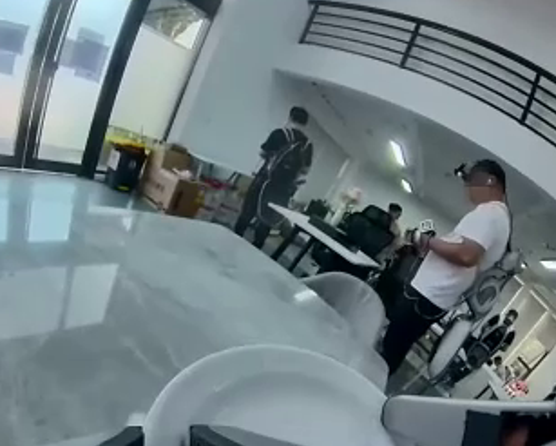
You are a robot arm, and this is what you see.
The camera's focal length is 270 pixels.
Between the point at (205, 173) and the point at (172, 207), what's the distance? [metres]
It comes to 0.77m.

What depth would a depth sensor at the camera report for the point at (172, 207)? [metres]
It's 2.89m away.

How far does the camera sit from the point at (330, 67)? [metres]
About 3.88m.

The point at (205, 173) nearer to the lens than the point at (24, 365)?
no

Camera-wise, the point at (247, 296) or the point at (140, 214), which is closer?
I'd say the point at (247, 296).

